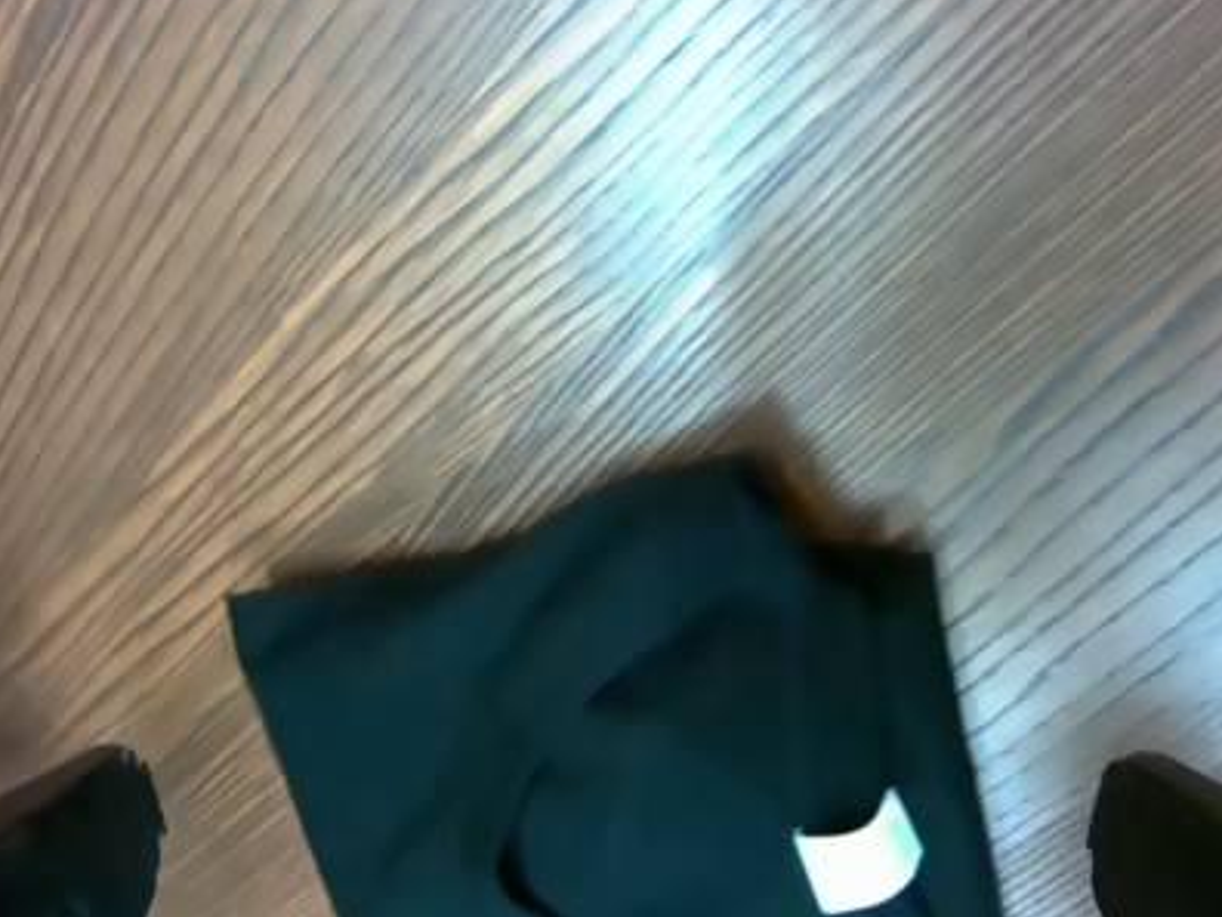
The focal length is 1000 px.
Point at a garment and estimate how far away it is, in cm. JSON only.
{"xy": [606, 751], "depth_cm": 30.0}
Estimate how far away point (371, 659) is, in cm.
30.9
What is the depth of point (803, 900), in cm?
31.0
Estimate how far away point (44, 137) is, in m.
0.314
